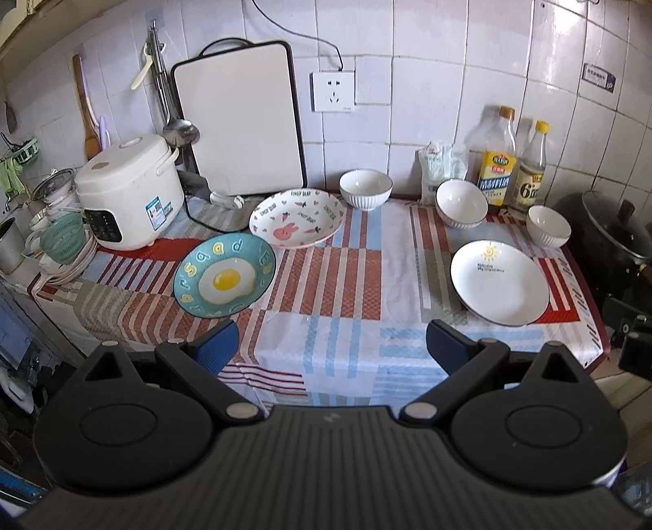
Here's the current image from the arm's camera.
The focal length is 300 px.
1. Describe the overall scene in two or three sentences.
A robot gripper with two dark jaws faces a kitchen counter covered with a patchwork-patterned cloth. Bowls, plates, a rice cooker and bottles are spread across it. Behind them is a white tiled wall with a cutting board leaning against it and a power socket.
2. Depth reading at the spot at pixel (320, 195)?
677 mm.
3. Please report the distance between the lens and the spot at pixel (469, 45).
450 mm.
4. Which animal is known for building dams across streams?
The beaver
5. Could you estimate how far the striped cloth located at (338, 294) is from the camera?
507 mm.
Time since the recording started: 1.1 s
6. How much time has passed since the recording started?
1.1 seconds have passed since the recording started.
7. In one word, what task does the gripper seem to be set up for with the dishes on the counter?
Tidying
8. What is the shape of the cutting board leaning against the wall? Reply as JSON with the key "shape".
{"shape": "rectangular"}
